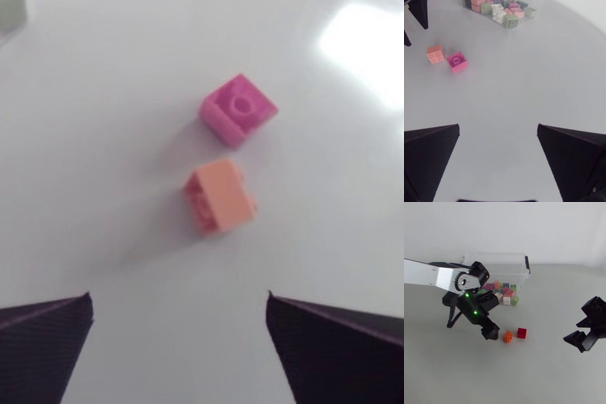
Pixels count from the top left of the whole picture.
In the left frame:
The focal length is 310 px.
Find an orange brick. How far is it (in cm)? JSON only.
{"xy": [220, 195], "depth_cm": 13.8}
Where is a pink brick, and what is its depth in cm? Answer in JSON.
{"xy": [241, 108], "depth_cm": 16.5}
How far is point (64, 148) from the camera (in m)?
0.162
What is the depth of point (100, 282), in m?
0.154
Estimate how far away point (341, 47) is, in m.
0.212
